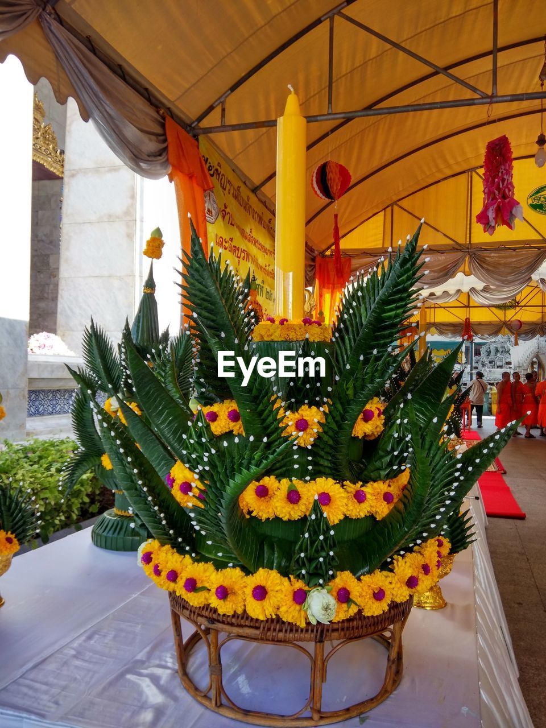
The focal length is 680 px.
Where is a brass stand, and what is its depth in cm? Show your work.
Pixel: (435, 590)
Endpoints: (424, 608), (454, 553)
Apparent size = sqrt((454 - 424)^2 + (608 - 553)^2) = 63 px
Real size: about 11.0 cm
Distance = focal length * real size / apparent size = 680 * 11.0 / 63 = 118.7 cm
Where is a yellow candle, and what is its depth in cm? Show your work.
Pixel: (290, 212)
Endpoints: (288, 317), (293, 90)
Apparent size = sqrt((293 - 288)^2 + (317 - 90)^2) = 227 px
Real size: about 35.0 cm
Distance = focal length * real size / apparent size = 680 * 35.0 / 227 = 104.8 cm
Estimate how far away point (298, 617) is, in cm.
84.0
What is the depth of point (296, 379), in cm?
94.2
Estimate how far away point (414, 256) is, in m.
0.850
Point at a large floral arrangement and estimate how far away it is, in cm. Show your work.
Pixel: (288, 451)
Endpoints: (78, 376), (468, 524)
Apparent size = sqrt((468 - 78)^2 + (524 - 376)^2) = 417 px
Real size: about 55.2 cm
Distance = focal length * real size / apparent size = 680 * 55.2 / 417 = 90.0 cm
